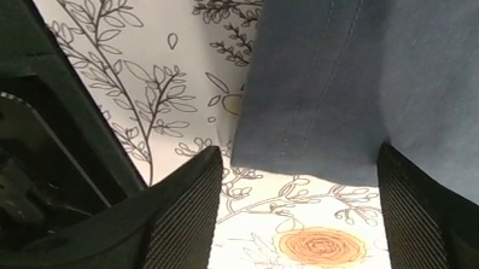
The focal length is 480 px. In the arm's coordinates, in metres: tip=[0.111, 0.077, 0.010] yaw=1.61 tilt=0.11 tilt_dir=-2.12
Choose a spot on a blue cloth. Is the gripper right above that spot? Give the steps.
Blue cloth: at (478, 0)
Spot straight below the gripper: (299, 148)
Gap right in the image ≈ 0.040 m
Gap up in the image ≈ 0.059 m
Image right, in the arm's axes = (cos(yaw), sin(yaw)) = (cos(1.61), sin(1.61)) = (-0.039, 0.999)
Image up, in the arm's axes = (-sin(yaw), cos(yaw)) = (-0.999, -0.039)
Move = gap right × image right + gap up × image up = 0.040 × (-0.039, 0.999) + 0.059 × (-0.999, -0.039) = (-0.061, 0.038) m
New position = tip + move = (0.111, 0.077) + (-0.061, 0.038) = (0.050, 0.115) m
Length of the move = √((-0.061)² + 0.038²) = 0.072 m
Lined up (within 0.02 m)? 0.072 ≥ 0.02, so no
